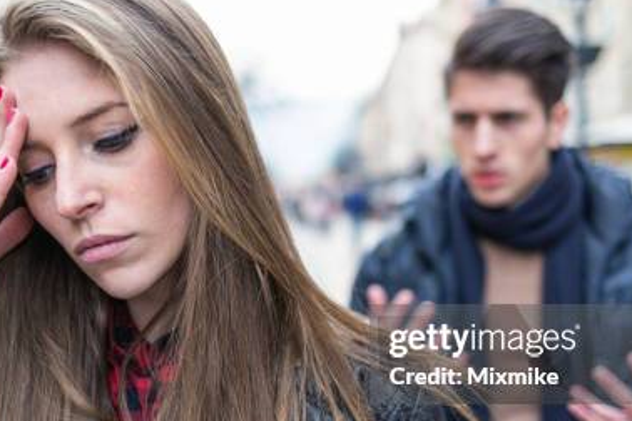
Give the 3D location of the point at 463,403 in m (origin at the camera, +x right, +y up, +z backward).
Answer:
(0.18, -0.23, -0.91)

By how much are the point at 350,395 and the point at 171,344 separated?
0.71 feet

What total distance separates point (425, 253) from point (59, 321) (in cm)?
58

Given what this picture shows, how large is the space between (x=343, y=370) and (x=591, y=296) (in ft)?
1.46

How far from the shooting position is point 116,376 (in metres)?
0.91

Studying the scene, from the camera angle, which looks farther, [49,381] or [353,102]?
[353,102]

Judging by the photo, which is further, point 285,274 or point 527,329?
point 527,329

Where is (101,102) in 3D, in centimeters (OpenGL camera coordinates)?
(-21, 11, -76)

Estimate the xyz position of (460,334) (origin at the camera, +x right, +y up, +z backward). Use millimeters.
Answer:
(185, -160, -987)

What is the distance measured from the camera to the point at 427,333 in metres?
0.96

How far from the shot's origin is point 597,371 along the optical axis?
975 mm

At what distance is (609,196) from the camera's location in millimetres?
1175

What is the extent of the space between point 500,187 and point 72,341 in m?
0.67

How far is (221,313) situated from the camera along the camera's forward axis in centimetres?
84

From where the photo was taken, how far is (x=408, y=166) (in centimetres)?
636

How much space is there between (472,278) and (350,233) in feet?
21.1

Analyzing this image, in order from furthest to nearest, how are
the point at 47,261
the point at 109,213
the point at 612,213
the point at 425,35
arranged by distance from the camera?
the point at 425,35 → the point at 612,213 → the point at 47,261 → the point at 109,213

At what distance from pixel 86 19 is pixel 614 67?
80.9 inches

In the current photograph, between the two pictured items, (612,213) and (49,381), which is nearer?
(49,381)

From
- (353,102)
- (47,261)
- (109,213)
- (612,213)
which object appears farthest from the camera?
(353,102)

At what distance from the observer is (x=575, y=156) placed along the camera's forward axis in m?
1.25

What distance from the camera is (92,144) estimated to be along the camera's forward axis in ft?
2.51

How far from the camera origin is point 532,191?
117 cm
